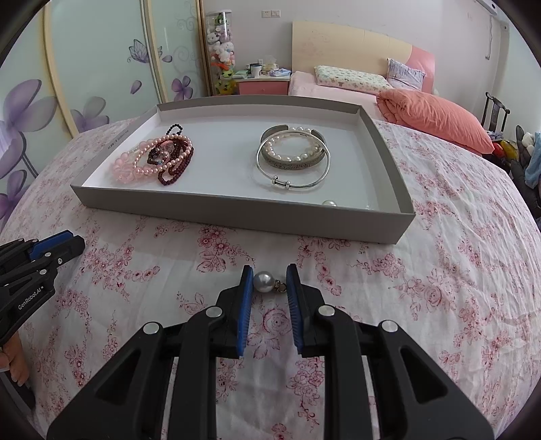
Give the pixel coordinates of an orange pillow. <436, 118>
